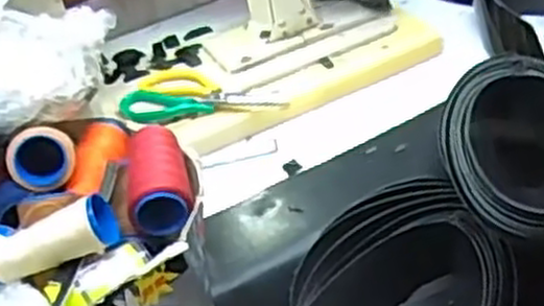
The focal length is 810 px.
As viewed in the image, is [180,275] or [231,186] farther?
[231,186]

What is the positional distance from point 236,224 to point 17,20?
0.921ft

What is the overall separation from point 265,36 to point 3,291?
1.551 feet

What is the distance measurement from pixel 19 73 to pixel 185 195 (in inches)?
6.89

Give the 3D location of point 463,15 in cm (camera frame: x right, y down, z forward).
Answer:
(24.9, -17.9, 103.9)

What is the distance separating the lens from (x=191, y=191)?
675 millimetres

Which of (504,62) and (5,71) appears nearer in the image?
(5,71)

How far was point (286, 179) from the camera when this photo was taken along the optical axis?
2.809 feet

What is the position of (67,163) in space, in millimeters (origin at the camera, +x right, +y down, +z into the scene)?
(-177, 9, 715)

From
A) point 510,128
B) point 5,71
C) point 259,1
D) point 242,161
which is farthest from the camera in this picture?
point 259,1

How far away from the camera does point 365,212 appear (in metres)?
0.74

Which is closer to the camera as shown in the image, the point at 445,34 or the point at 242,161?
the point at 242,161

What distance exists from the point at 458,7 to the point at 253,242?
1.514ft

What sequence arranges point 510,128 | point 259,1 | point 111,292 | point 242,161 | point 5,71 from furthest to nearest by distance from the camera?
point 259,1, point 242,161, point 510,128, point 5,71, point 111,292

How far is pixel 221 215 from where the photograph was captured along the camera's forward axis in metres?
0.83

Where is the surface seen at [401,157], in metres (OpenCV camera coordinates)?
(0.135, 0.004, 0.833)

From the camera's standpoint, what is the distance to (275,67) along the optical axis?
3.124 ft

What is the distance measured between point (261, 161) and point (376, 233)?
19.2 cm

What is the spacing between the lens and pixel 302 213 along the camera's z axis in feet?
2.68

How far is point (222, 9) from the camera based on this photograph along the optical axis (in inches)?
45.75

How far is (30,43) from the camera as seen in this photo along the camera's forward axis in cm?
70.9

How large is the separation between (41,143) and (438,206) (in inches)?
13.93

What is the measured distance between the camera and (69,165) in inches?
28.51
